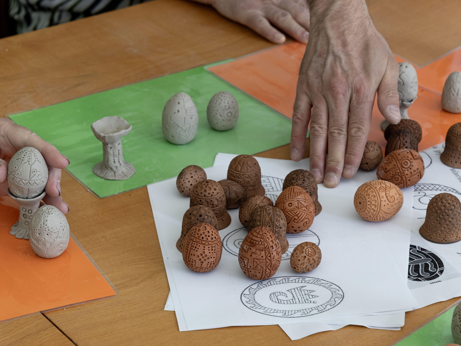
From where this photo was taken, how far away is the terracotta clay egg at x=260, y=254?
72.2 centimeters
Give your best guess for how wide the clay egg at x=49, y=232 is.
4.0 centimeters
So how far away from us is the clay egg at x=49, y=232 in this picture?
74.8 centimeters
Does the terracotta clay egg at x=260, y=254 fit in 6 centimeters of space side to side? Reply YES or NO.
YES
